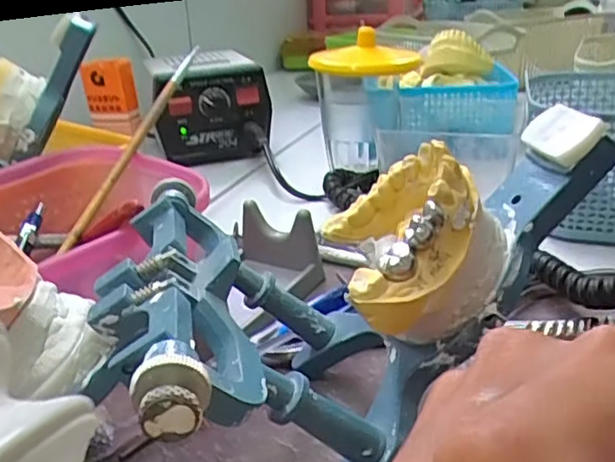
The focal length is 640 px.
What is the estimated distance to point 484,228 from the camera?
21.0 centimetres

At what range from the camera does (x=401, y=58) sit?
0.48 m

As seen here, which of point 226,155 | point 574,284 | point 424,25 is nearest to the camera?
point 574,284

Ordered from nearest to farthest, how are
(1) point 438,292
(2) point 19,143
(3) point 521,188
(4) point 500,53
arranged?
(1) point 438,292 → (3) point 521,188 → (2) point 19,143 → (4) point 500,53

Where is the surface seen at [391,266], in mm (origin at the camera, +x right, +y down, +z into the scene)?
(25, 11, 195)

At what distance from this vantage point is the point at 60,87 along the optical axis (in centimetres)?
37.6

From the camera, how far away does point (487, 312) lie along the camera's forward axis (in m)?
0.21

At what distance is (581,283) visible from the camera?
0.29 metres

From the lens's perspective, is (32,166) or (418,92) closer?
(32,166)

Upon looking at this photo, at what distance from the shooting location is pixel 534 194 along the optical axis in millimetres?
218

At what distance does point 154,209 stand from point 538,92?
31.1cm

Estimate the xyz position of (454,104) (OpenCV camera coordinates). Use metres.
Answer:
(0.123, -0.105, 0.534)

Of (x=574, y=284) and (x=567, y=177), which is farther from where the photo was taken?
(x=574, y=284)

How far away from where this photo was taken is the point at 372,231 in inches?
9.49

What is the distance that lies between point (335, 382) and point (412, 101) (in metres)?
0.30

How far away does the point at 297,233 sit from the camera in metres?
0.35

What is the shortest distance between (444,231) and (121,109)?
0.40 metres

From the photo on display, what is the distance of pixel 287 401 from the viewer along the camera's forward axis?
0.629ft

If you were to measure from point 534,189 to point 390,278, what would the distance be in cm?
6.5

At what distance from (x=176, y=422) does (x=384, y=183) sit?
0.12 metres

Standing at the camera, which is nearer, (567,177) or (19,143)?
(567,177)

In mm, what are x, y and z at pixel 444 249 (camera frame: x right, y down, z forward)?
(43, 6, 199)

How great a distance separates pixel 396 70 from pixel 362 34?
40mm
